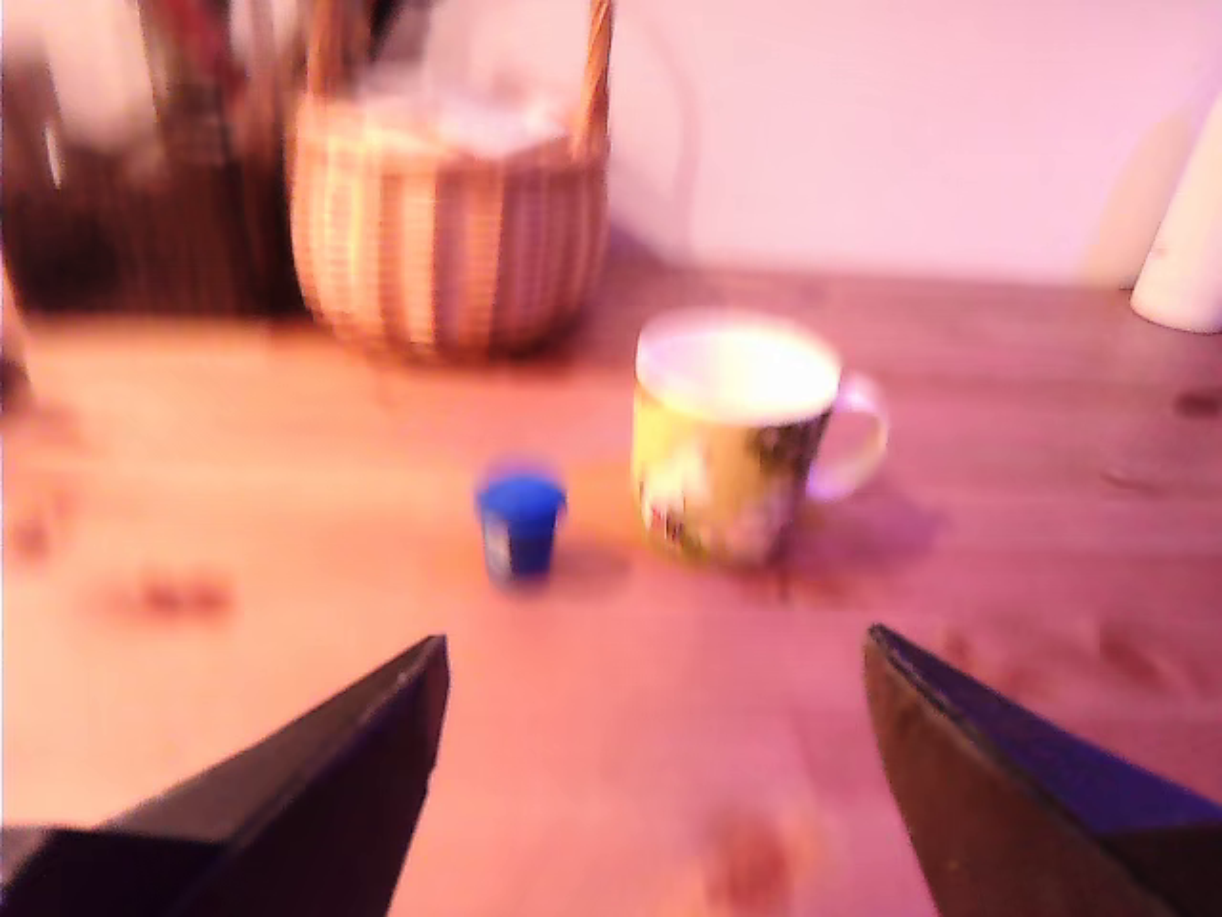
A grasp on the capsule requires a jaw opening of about 0.029 m.
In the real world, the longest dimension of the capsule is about 0.045 m.
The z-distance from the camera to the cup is 0.319 m.
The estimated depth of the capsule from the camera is 0.314 m.
